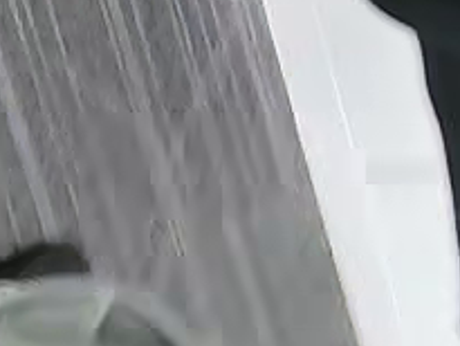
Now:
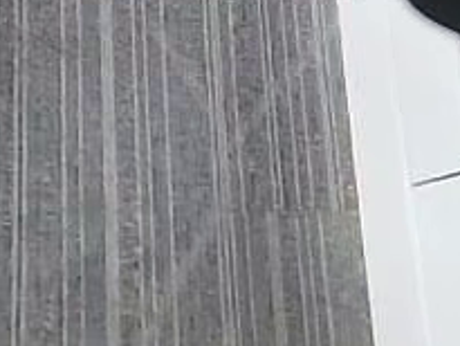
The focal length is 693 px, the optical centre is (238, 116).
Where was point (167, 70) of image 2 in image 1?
[83, 106]
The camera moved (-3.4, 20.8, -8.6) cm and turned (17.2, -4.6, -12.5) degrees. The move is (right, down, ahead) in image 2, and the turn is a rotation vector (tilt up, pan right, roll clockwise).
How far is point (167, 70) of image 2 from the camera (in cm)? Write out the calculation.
In image 1: (83, 106)
Lens distortion: small
With the camera's turn undone = (83, 106) rotated by (-17.2, 4.6, 12.5) degrees = (119, 288)
Shift in y = 288 - 70 = 218 px
Pixels from centre = 288 - 116 = 172 px
Depth = (focal length × move down - pixels from centre × move ahead) / shift = (693 × 20.8 - 172 × (-8.6)) / 218 = (14414.4 - (-1479.2)) / 218 = 15893.6 / 218 = 72.9 cm
